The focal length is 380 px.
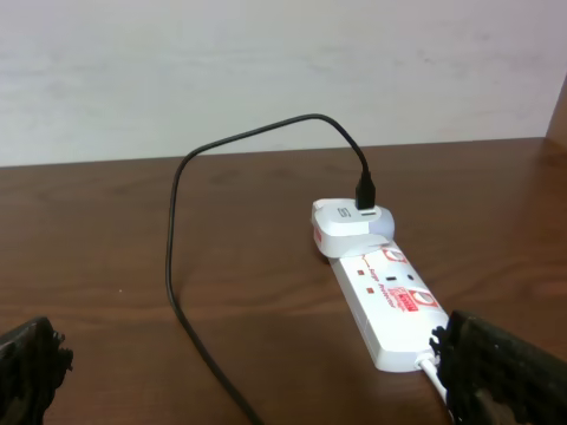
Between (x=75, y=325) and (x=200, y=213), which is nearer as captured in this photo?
(x=75, y=325)

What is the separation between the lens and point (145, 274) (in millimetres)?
356

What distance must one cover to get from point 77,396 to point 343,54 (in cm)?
52.7

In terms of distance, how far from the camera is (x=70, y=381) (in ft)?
0.843

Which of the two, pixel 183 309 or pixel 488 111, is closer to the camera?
pixel 183 309

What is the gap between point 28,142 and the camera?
541mm

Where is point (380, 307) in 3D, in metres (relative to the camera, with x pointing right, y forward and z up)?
(0.072, 0.297, -0.071)

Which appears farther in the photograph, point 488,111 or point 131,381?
point 488,111

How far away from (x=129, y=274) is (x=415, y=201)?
1.126 ft

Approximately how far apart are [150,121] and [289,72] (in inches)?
8.63

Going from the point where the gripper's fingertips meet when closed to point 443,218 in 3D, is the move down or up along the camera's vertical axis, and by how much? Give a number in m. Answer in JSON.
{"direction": "up", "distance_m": 0.027}

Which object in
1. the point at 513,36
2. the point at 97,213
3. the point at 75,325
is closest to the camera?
the point at 75,325

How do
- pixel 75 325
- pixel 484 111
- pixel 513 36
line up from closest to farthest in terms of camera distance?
pixel 75 325 < pixel 513 36 < pixel 484 111

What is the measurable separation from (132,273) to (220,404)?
0.539 feet

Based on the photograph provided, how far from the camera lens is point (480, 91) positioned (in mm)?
635

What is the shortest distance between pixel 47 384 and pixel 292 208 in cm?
38.8

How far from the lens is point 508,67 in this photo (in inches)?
24.51

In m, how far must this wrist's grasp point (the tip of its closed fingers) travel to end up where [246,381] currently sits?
0.189

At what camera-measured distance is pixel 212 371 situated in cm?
26.9

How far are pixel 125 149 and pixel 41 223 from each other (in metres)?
0.191

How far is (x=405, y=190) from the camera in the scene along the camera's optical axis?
51.2 cm

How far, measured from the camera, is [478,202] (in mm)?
492

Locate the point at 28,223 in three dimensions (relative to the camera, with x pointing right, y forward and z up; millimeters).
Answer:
(-303, 424, -13)

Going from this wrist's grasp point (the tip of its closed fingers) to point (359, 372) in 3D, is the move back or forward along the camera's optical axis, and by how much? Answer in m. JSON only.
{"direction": "forward", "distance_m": 0.180}

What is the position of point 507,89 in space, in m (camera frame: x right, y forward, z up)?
(0.350, 0.641, 0.195)

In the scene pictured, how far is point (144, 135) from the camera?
22.36 inches

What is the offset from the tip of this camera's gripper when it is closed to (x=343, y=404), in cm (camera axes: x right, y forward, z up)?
(4.8, 15.8, -9.0)
